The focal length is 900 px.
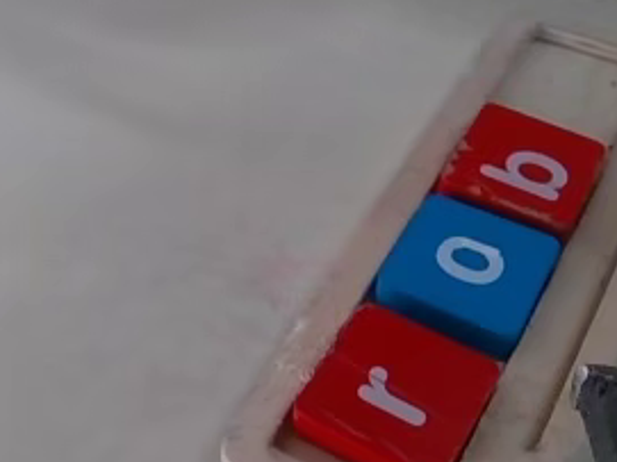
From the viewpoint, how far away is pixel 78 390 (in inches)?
7.19

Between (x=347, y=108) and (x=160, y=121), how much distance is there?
0.166 feet

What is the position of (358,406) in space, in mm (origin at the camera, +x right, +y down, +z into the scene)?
(9, 34, 173)

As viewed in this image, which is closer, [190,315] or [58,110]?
[190,315]

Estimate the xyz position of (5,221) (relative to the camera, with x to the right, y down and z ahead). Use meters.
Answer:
(-0.074, -0.002, 0.214)

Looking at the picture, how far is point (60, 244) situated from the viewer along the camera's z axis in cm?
21.0

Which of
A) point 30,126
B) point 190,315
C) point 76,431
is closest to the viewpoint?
point 76,431

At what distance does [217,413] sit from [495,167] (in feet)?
0.30

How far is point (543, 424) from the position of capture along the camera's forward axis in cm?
18.2

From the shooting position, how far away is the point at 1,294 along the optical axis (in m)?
0.20

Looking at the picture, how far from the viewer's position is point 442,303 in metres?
0.19

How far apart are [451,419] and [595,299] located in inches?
2.04

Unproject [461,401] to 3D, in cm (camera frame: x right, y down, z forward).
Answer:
(2.9, 3.3, 17.7)

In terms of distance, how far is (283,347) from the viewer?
0.19m

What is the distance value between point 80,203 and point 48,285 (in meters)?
0.03

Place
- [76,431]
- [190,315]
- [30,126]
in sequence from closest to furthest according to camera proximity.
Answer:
[76,431] < [190,315] < [30,126]

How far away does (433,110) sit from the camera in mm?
253

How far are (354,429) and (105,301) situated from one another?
0.07m

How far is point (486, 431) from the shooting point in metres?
0.18

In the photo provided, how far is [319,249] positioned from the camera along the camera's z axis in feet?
0.71

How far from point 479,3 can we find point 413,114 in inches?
2.26

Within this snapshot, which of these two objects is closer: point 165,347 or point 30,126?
point 165,347

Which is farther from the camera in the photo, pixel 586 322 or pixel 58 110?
pixel 58 110
